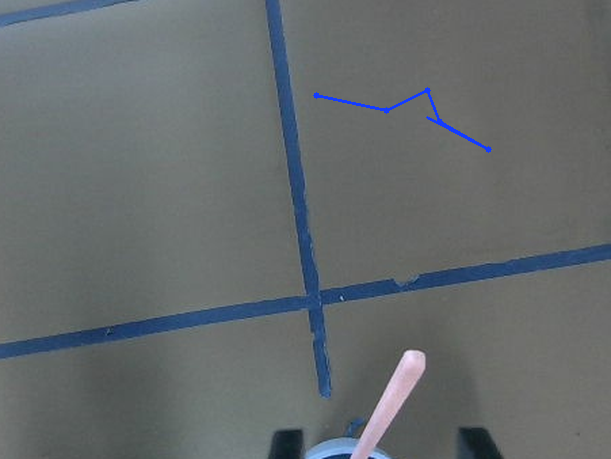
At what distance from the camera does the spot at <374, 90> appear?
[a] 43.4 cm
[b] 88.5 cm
a
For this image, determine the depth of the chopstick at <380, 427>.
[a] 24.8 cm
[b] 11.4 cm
a
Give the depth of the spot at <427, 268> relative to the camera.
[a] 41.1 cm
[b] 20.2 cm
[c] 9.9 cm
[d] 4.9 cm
a
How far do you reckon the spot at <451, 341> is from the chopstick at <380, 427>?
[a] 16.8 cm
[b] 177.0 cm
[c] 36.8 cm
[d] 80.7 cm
a
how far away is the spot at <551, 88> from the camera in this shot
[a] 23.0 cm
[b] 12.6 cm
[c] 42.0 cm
c
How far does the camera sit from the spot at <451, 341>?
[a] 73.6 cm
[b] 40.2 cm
b
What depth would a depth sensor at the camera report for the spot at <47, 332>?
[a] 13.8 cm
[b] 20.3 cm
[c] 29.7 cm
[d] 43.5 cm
d
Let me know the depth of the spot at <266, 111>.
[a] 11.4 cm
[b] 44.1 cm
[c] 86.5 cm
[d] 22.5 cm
b
